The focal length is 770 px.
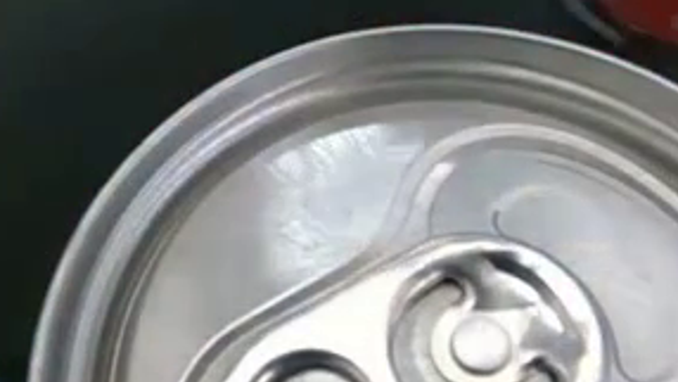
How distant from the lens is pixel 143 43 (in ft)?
0.957

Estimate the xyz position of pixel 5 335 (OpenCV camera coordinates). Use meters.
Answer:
(-0.102, 0.044, 0.233)

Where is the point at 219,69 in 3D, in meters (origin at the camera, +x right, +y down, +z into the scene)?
(-0.045, -0.045, 0.284)

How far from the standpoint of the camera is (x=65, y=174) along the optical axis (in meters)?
0.261

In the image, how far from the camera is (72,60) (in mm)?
288

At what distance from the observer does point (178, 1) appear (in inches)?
11.91

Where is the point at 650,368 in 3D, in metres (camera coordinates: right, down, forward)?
(0.021, 0.012, 0.054)

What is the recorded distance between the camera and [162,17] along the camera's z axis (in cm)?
29.8

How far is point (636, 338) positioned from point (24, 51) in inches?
11.13

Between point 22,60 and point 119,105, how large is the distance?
0.047 m

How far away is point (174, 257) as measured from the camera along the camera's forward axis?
63 millimetres

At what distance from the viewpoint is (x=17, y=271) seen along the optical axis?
0.799 ft

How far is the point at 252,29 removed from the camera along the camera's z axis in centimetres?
29.4

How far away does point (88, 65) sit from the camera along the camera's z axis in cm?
28.6
